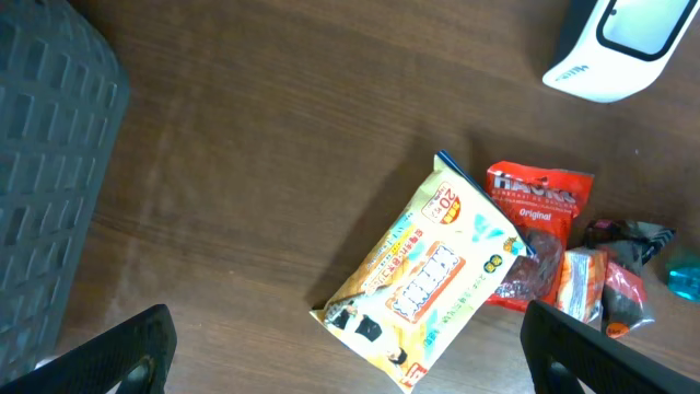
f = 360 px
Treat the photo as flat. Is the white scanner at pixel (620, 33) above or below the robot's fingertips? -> The white scanner at pixel (620, 33) appears above the robot's fingertips in the photo.
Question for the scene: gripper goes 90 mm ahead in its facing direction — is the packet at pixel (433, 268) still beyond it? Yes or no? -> Yes.
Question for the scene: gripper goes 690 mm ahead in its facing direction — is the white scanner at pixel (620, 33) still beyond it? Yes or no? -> No.
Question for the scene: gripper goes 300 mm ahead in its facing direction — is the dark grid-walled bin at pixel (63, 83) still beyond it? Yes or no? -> No.
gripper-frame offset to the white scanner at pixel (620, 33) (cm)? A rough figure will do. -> The TCP reaches the white scanner at pixel (620, 33) after a tool-frame translation of 25 cm right, 7 cm up and 29 cm forward.
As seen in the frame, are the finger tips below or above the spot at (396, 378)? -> In the frame, the finger tips are above the spot at (396, 378).
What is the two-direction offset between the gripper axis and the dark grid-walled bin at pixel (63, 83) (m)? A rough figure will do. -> The sideways and vertical offset from the gripper's axis to the dark grid-walled bin at pixel (63, 83) is 0.19 m left and 0.04 m up.
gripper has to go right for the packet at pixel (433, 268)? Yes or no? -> Yes.
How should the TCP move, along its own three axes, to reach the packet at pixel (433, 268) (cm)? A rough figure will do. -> Measured from the fingertips in the tool frame, the packet at pixel (433, 268) lies 8 cm right, 14 cm down and 21 cm forward.
